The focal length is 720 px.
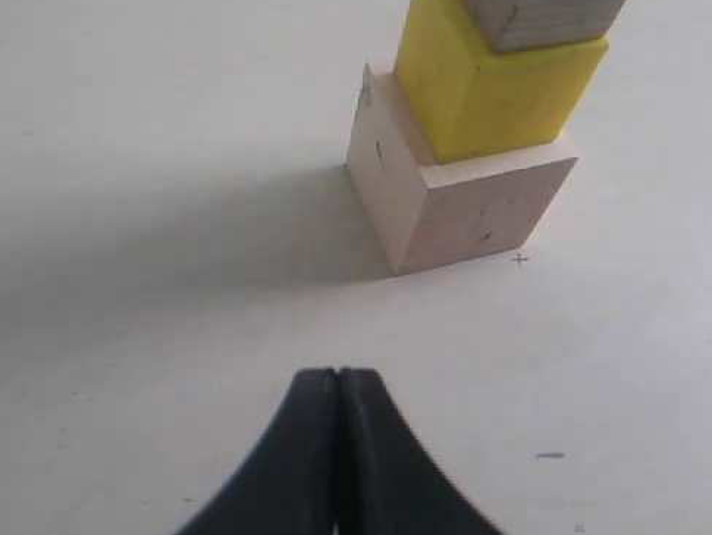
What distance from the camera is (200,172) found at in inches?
15.59

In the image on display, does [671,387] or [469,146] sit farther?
[671,387]

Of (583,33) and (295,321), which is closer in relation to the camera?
(583,33)

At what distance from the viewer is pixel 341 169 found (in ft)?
1.356

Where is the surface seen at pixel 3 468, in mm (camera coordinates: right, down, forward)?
(-145, 82, 301)

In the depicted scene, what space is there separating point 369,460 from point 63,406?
0.266m

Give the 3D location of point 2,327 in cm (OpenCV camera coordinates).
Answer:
(-16.2, 2.7, 33.2)

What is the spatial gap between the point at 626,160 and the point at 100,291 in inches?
12.55

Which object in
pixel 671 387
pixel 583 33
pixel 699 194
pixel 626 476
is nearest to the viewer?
pixel 583 33

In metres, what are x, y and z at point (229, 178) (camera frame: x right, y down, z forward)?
(-0.070, -0.049, 0.397)

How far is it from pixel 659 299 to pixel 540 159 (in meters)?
0.124

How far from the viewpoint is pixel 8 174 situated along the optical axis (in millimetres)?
376

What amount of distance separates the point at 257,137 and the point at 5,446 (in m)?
0.207

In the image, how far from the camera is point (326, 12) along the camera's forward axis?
48.3cm

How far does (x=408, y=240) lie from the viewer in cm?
35.1

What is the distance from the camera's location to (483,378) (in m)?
0.357

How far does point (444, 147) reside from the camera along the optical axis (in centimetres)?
31.5

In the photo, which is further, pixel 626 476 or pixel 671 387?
pixel 671 387

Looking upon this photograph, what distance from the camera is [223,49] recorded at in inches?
17.70

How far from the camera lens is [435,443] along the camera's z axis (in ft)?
1.104

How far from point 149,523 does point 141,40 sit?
0.288 metres

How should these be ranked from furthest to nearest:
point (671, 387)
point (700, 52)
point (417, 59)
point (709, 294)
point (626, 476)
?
point (700, 52) > point (709, 294) > point (671, 387) > point (626, 476) > point (417, 59)

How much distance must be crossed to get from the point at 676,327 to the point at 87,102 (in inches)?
13.69
